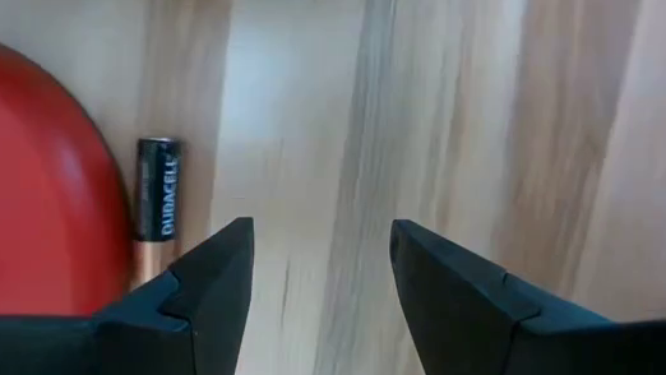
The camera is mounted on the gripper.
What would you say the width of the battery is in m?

About 0.014 m, judging by the image.

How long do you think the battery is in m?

Maybe 0.037 m.

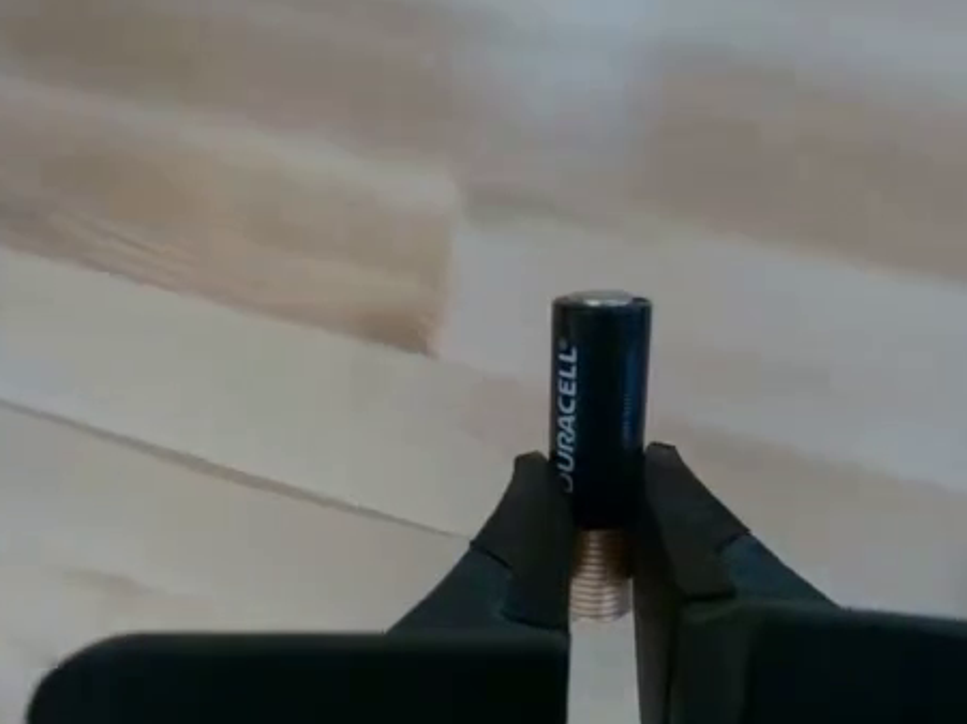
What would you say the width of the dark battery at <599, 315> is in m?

About 0.012 m, judging by the image.

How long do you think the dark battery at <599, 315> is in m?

Maybe 0.030 m.

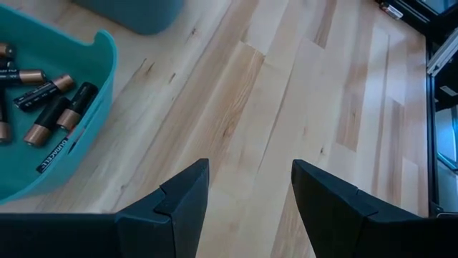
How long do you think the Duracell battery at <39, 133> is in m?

Maybe 0.049 m.

